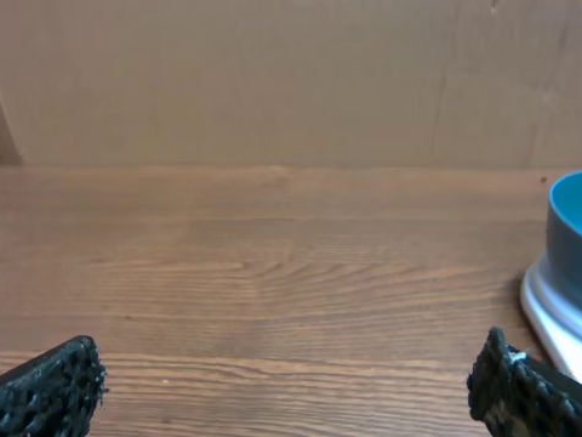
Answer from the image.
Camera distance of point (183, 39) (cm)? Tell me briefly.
Point (183, 39) lies at roughly 54 cm from the camera.
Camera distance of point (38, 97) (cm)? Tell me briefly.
Point (38, 97) lies at roughly 60 cm from the camera.
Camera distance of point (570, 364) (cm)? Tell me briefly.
Point (570, 364) lies at roughly 26 cm from the camera.
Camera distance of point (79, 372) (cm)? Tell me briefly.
Point (79, 372) lies at roughly 9 cm from the camera.
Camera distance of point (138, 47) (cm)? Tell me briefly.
Point (138, 47) lies at roughly 55 cm from the camera.
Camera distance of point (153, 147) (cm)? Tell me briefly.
Point (153, 147) lies at roughly 63 cm from the camera.
